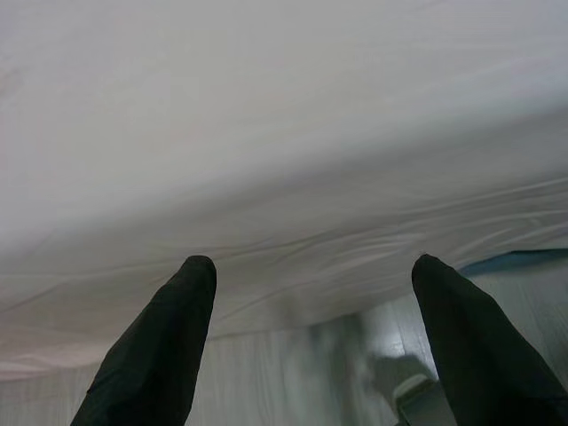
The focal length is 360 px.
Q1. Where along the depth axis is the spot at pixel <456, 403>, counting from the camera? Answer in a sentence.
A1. Its depth is about 2.9 inches.

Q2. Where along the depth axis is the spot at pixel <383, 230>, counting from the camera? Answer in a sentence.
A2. Its depth is about 7.7 inches.

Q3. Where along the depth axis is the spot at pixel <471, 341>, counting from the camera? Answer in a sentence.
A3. Its depth is about 2.8 inches.

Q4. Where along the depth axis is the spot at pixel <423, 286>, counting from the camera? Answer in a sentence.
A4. Its depth is about 3.8 inches.

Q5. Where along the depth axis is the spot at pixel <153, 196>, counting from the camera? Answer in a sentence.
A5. Its depth is about 6.6 inches.

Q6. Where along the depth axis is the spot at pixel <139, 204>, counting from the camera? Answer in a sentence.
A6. Its depth is about 6.6 inches.

